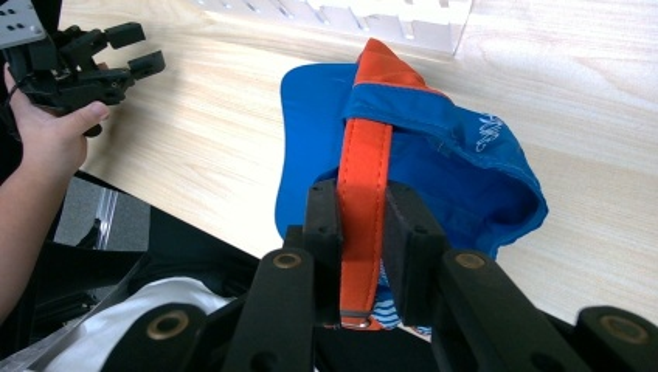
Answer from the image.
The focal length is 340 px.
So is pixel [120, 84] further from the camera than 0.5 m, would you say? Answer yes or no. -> No
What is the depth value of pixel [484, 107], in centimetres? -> 27.8 cm
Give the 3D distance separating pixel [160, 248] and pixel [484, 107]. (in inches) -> 18.9 in
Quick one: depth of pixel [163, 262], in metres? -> 0.511 m
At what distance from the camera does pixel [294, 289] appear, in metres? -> 0.064 m
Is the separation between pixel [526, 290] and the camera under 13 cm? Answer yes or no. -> No
